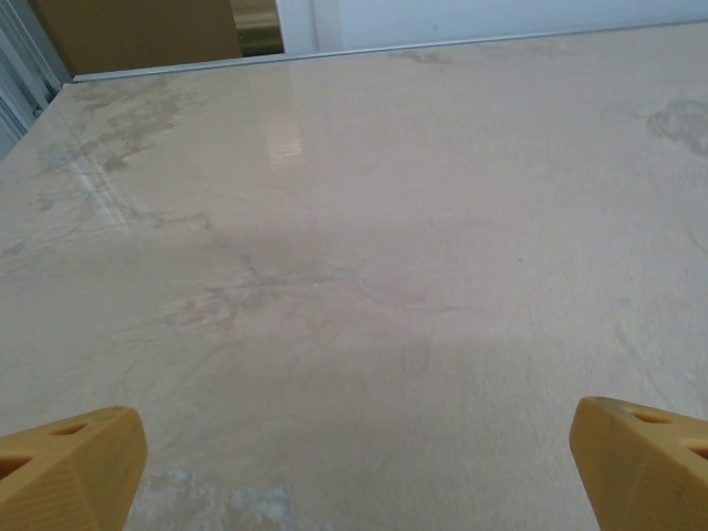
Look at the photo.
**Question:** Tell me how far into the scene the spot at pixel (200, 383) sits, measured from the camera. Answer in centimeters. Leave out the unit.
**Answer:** 18.5

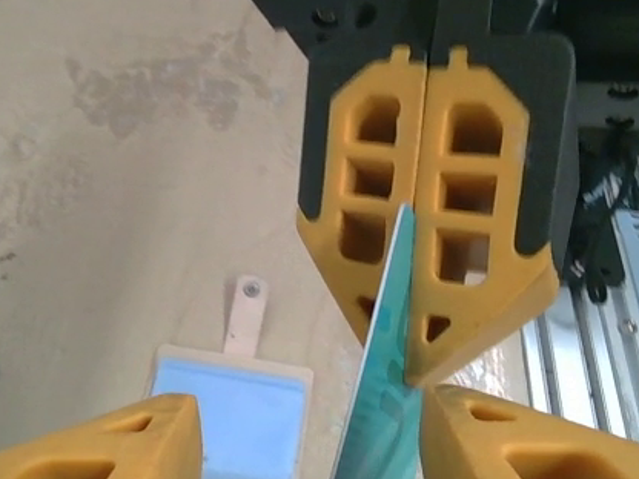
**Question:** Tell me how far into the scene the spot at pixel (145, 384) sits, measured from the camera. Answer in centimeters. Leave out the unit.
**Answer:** 39.3

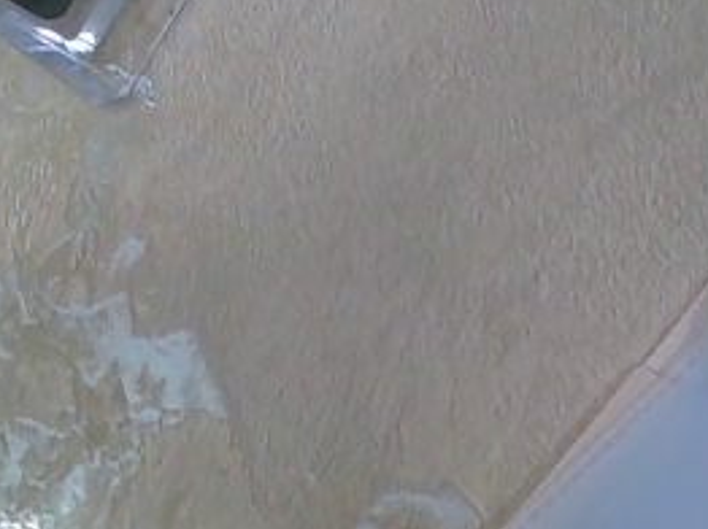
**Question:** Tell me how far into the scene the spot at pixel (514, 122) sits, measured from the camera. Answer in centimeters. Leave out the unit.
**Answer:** 12.7

